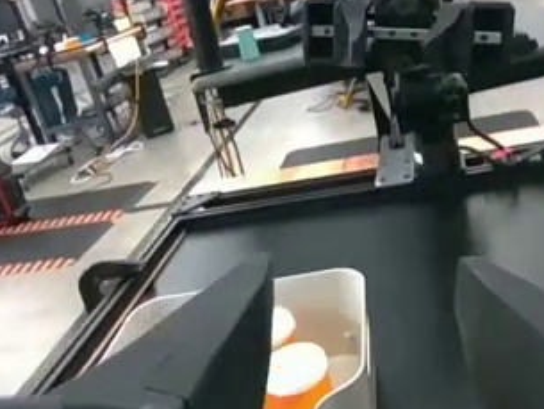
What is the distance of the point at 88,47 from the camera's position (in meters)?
4.135

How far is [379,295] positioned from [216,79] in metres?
0.609

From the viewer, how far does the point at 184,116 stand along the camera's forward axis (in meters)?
4.646

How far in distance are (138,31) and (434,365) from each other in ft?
13.464

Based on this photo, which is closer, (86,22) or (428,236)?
(428,236)

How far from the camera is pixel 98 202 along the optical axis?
140.17 inches

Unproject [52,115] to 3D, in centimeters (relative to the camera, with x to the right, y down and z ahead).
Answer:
(-157.4, -64.8, 426.2)

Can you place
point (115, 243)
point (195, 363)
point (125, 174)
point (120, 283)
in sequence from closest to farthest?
point (195, 363)
point (120, 283)
point (115, 243)
point (125, 174)

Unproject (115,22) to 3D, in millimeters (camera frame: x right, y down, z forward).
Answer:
(-1156, -1351, 4312)

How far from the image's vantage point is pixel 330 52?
536mm

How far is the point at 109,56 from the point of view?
4326mm

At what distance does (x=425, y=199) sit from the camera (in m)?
0.721

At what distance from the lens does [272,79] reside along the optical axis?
1034 millimetres

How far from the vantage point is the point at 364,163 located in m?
0.870

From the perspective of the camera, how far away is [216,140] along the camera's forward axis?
1275 mm

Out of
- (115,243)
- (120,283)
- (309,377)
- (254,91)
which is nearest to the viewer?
(309,377)

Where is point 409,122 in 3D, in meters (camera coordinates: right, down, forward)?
(0.166, -0.099, 0.682)

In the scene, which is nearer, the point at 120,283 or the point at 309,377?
the point at 309,377

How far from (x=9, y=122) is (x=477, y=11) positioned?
177.01 inches

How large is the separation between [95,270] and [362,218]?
0.329 meters

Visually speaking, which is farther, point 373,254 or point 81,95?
point 81,95

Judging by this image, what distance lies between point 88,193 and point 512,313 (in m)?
3.857
